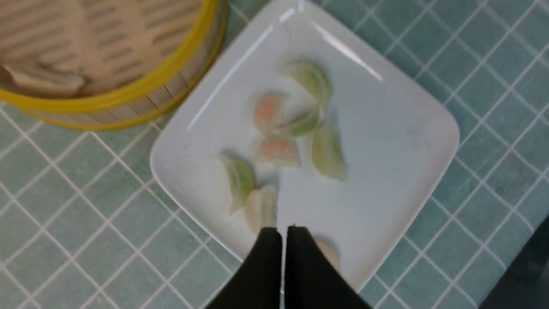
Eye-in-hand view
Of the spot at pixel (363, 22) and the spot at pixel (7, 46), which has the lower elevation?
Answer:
The spot at pixel (363, 22)
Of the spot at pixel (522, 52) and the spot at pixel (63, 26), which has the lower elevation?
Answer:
The spot at pixel (522, 52)
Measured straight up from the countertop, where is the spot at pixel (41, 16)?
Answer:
Around 1.2 inches
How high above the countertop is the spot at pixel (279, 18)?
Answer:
Around 0.7 inches
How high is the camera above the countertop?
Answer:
Around 15.1 inches
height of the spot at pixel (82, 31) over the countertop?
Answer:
Around 1.2 inches
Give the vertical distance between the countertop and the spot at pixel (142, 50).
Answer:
Around 1.1 inches
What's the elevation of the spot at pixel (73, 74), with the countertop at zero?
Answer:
Around 1.3 inches
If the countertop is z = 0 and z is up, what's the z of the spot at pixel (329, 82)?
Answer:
Around 0.6 inches
